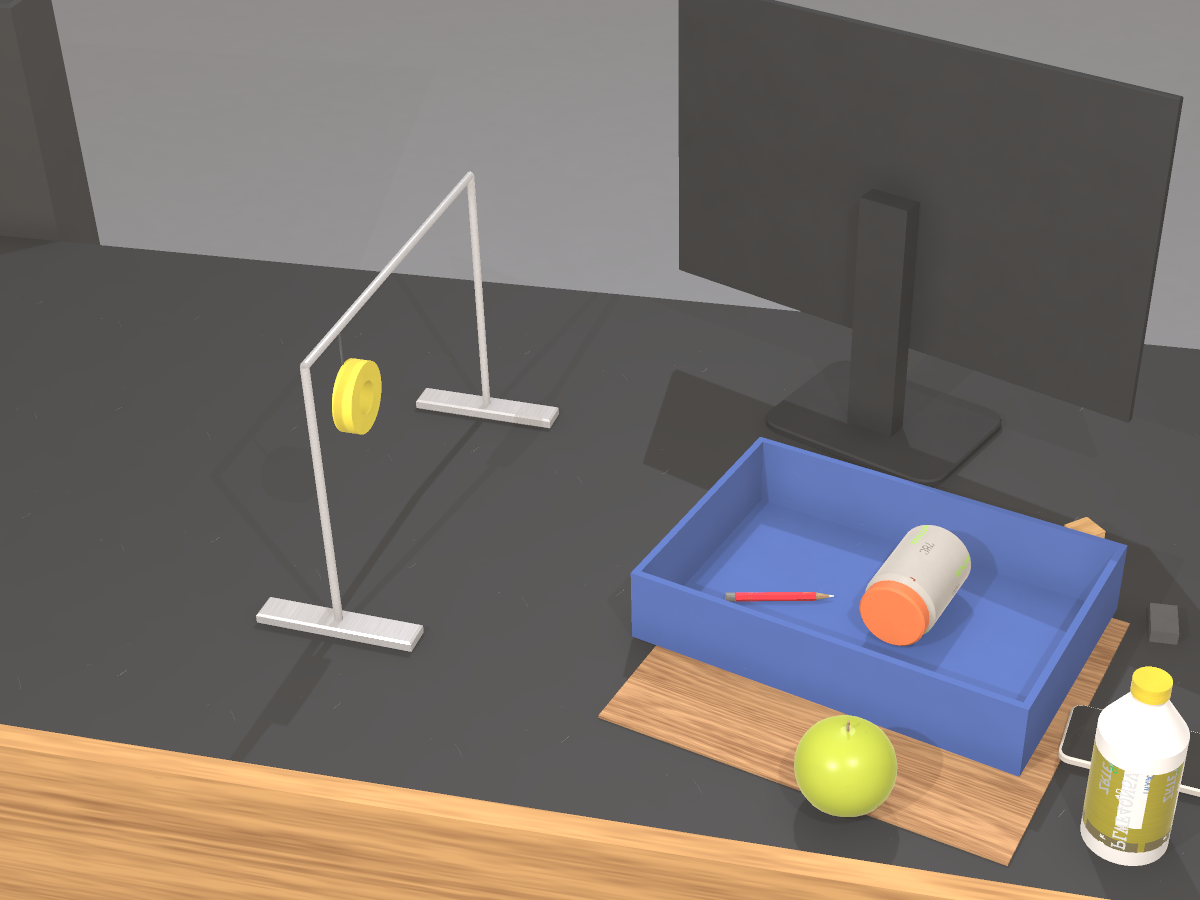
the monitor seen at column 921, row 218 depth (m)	1.84
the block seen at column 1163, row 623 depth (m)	1.69
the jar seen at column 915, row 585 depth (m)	1.65
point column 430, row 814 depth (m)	1.18
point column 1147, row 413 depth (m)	2.01
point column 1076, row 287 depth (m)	1.77
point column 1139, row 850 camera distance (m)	1.45
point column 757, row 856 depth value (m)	1.14
